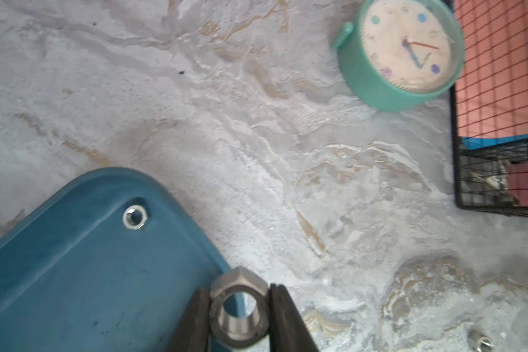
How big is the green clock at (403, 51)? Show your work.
Real size ~ 11.9 cm
Opposite edges: (356, 15), (449, 87)
Size in the image = sqrt((449 - 356)**2 + (87 - 15)**2) = 118 px
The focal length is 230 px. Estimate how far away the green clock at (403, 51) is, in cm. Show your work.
Distance = focal length * real size / size in the image = 230 * 11.9 / 118 = 23.2 cm
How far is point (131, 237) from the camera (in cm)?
21.7
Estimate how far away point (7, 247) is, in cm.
15.2
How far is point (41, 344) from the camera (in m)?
0.196
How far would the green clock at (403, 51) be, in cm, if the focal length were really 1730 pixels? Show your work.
Distance = focal length * real size / size in the image = 1730 * 11.9 / 118 = 174.5 cm
